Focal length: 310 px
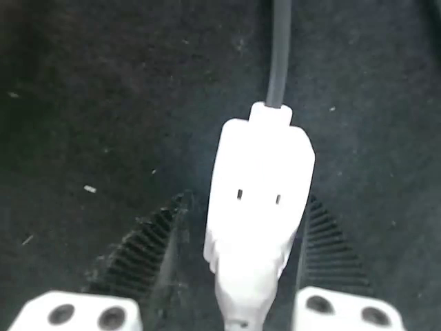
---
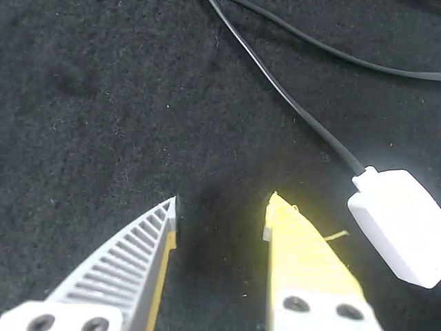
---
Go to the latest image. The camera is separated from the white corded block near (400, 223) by 0.134 m.
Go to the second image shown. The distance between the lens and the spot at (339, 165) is 0.154 m.
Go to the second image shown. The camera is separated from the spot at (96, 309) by 0.069 m.
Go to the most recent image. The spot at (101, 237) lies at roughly 0.137 m from the camera.
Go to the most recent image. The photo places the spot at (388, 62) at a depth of 0.162 m.
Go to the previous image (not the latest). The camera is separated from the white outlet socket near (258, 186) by 0.099 m.
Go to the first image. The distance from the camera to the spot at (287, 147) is 0.096 m.
